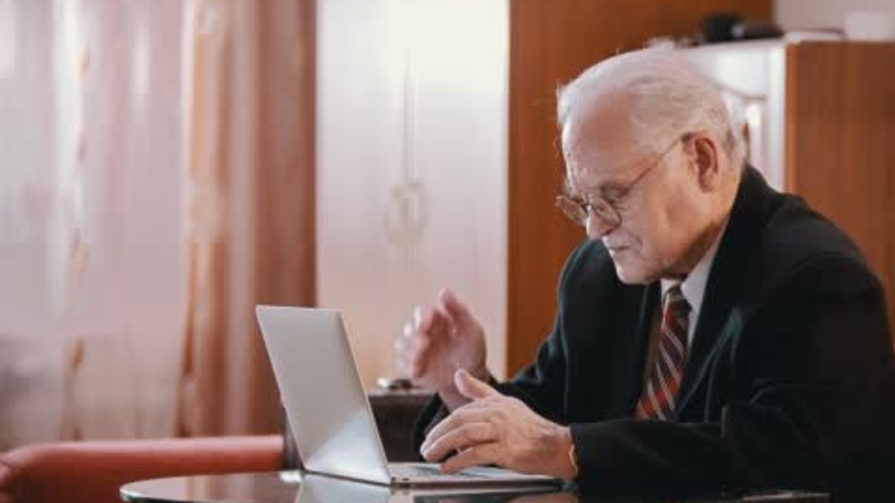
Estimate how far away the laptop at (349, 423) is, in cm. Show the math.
Edge pixels: (261, 304), (499, 486)
True span ≈ 35.1 cm
Span in the image = sqrt((499 - 261)^2 + (486 - 304)^2) = 300 px
Focal length ≈ 3490 px
Distance = focal length * true span / span in the image = 3490 * 35.1 / 300 = 408.3 cm
